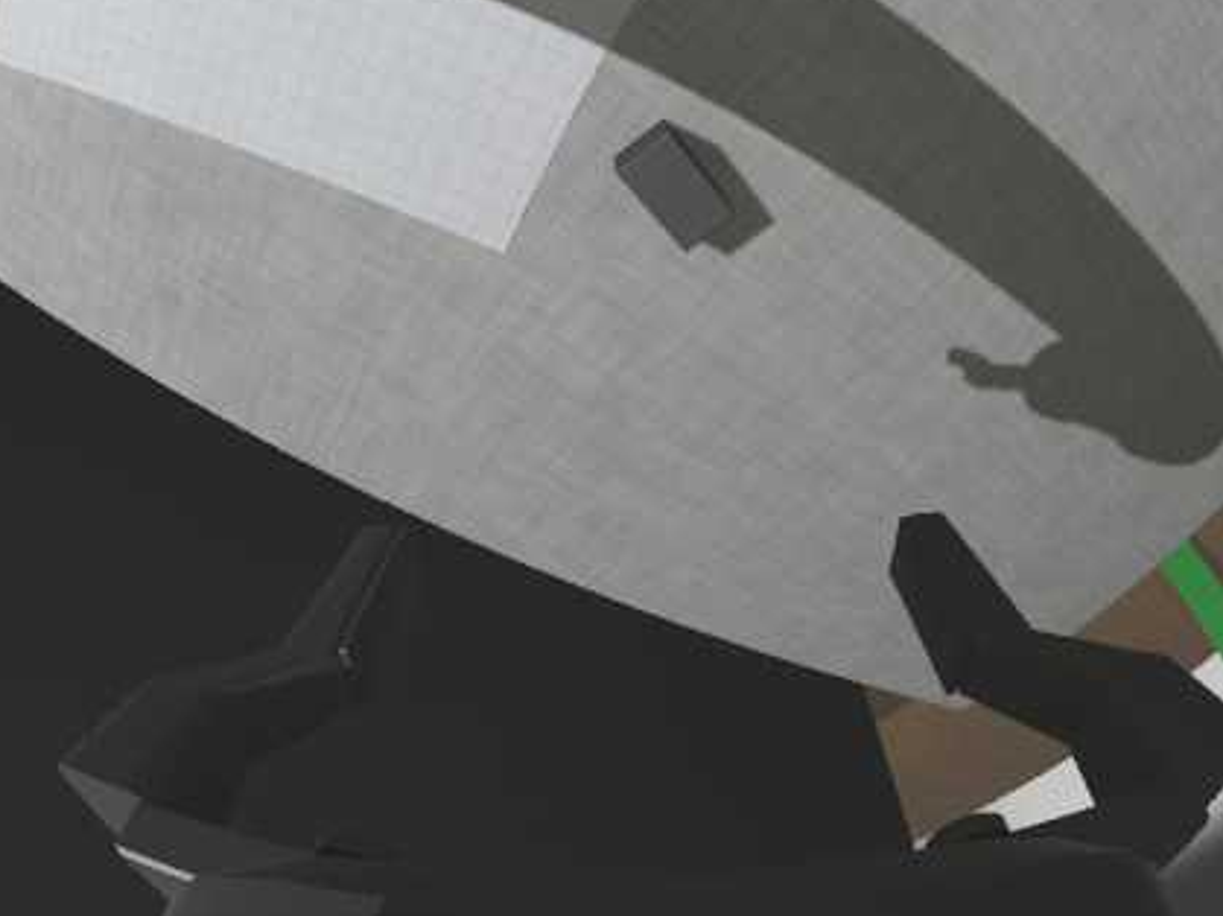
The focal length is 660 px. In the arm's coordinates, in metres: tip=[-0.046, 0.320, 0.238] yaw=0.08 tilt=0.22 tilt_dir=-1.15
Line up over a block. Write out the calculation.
Block: at (672, 185)
Spot straight below the gripper: (606, 132)
Gap right in the image: about 0.028 m
Gap up in the image: about -0.018 m
Image right, in the arm's axes = (cos(yaw), sin(yaw)) = (cos(0.08), sin(0.08)) = (0.997, 0.080)
Image up, in the arm's axes = (-sin(yaw), cos(yaw)) = (-0.080, 0.997)
Move = gap right * image right + gap up * image up = 0.028 * (0.997, 0.080) + (-0.018) * (-0.080, 0.997) = (0.029, -0.016) m
Target = tip + move = (-0.046, 0.320) + (0.029, -0.016) = (-0.017, 0.304) m
Length of the move = sqrt(0.029^2 + (-0.016)^2) = 0.033 m
Already lined up (within 0.02 m)? 0.033 >= 0.02, so no
